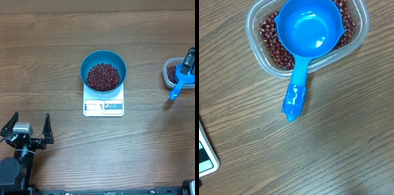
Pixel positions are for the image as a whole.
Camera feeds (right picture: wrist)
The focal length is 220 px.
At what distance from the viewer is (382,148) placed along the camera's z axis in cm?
36.8

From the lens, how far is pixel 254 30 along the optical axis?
0.989ft

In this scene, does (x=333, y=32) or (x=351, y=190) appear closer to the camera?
(x=333, y=32)

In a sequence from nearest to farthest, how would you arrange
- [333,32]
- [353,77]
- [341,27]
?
[341,27] < [333,32] < [353,77]

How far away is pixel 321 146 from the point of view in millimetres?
377

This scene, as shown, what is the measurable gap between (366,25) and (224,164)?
0.33 m

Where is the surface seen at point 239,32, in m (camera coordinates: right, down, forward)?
(-0.095, -0.109, 0.373)

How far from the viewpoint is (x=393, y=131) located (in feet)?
1.20

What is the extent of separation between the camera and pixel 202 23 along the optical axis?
37.6 cm

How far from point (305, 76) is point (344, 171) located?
0.19m

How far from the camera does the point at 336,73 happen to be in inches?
14.36

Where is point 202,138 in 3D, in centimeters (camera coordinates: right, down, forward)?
(-15.9, 6.9, 37.2)

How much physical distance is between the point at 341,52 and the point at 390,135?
0.17m

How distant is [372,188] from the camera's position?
375mm

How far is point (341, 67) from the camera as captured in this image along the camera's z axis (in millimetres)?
363

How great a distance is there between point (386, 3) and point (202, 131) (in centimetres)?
37.2

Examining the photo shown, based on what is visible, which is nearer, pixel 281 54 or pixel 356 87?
pixel 281 54

